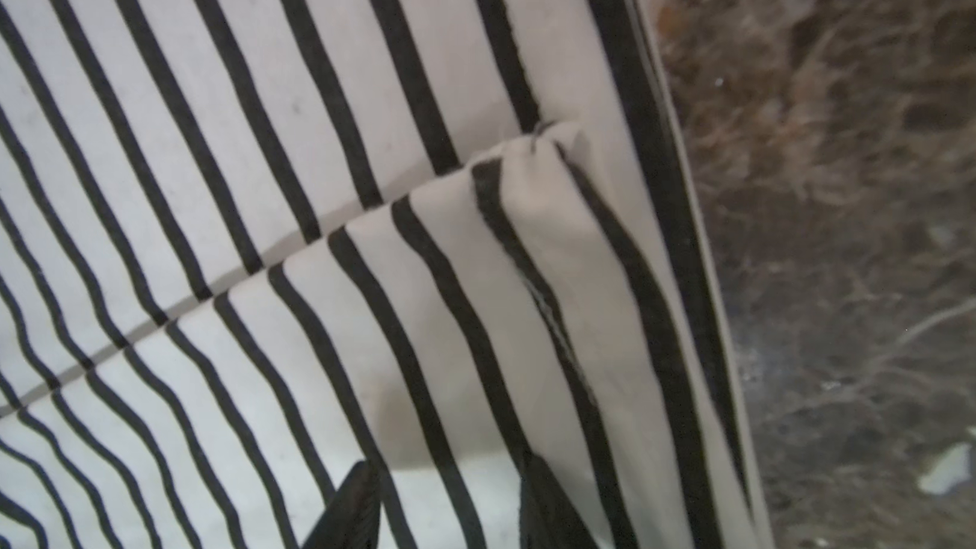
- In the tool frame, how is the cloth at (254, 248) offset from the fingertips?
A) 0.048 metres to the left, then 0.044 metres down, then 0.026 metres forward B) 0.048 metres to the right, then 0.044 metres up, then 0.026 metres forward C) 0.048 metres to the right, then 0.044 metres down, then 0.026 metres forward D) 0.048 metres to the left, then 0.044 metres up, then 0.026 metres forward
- D)
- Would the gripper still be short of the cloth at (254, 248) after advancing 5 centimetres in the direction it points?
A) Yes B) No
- B)
